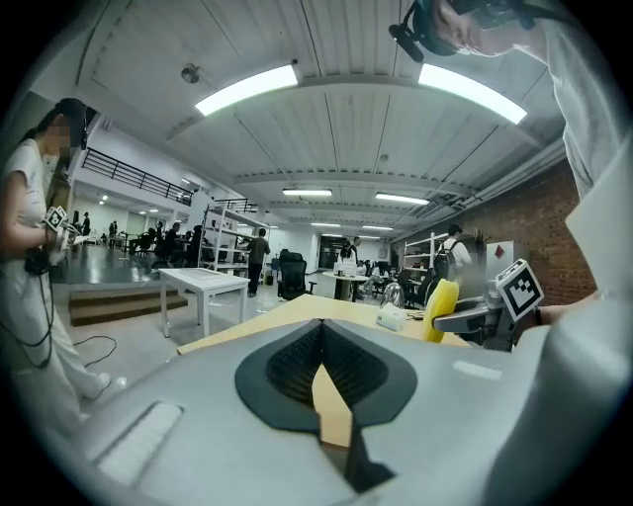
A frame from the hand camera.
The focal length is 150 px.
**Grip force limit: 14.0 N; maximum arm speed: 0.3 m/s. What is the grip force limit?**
The grip force limit is 14.0 N.

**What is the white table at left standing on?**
The floor

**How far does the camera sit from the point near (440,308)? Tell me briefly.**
0.21 m, roughly.

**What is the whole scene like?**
It is a large indoor workspace with a white ceiling, long bright lights and a brick wall on the right. Several people stand or sit among tables, chairs and shelves. In the foreground, dark gripper fingers reach towards a light wooden-coloured table, and another device with a black-and-white square marker is at the right.

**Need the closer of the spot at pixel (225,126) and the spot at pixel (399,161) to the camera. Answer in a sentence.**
The nearer one is the spot at pixel (225,126).

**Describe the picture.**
A fisheye view from a gripper shows a wooden-coloured tabletop with a yellow object on it, in a large, busy indoor workspace.

